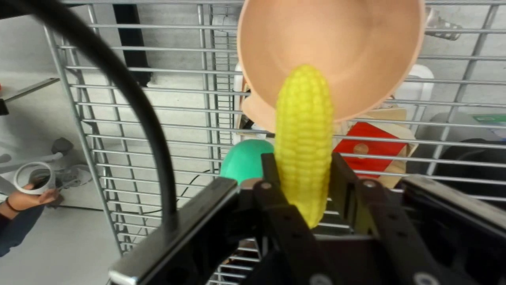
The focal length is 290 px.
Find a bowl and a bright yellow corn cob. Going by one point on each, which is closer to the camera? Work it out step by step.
Bowl: pixel (355, 67), depth ≈ 24.3 cm
Bright yellow corn cob: pixel (303, 139), depth ≈ 14.8 cm
Depths: 14.8 < 24.3
Closer to the camera: bright yellow corn cob
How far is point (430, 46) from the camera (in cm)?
93.4
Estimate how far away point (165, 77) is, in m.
1.075
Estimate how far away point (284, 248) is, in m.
0.080
